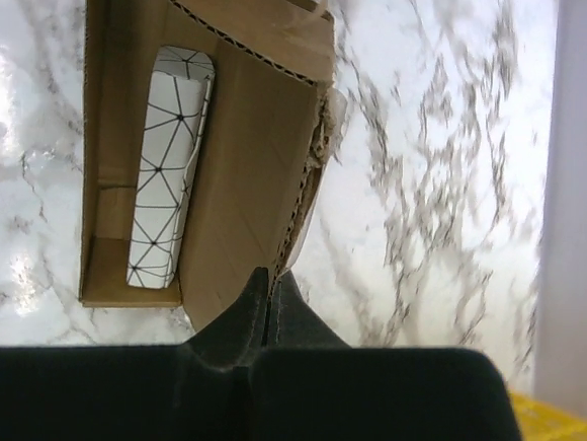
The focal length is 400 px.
Question: Could you estimate how far point <555, 64> is from the camera? Round it. Reply in plain English.
Answer: Point <555, 64> sits about 48 centimeters away.

Question: Point <242, 326> or point <16, 265>, farther from camera? Reply in plain English.
Answer: That's point <16, 265>.

Question: What's the z-distance of point <133, 292> from the camera? Round it. Reply in plain English.
Answer: Looks like 27 centimeters.

Question: Camera-to-point <511, 164> range? Round it. Reply in plain English.
Answer: Its depth is about 47 centimeters.

Question: depth check: point <254, 137> vs point <10, 117>, which is farther
Reply in plain English.
Answer: It would be point <10, 117>.

Question: How much distance lies between point <511, 164> and point <10, 117>, point to point? Round it. Reply in plain English.
Answer: Close to 51 centimeters.

